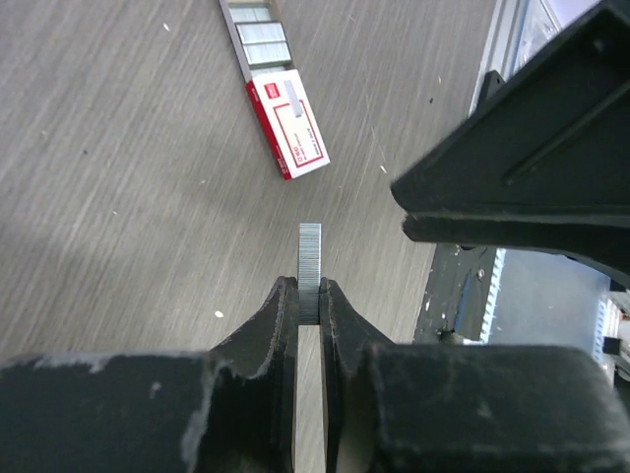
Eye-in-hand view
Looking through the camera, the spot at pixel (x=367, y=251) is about thirty-two centimetres away.
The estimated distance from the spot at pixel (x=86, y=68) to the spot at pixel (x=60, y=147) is four centimetres.
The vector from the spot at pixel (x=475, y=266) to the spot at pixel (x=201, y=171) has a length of thirty-one centimetres.
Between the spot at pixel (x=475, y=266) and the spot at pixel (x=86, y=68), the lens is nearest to the spot at pixel (x=86, y=68).
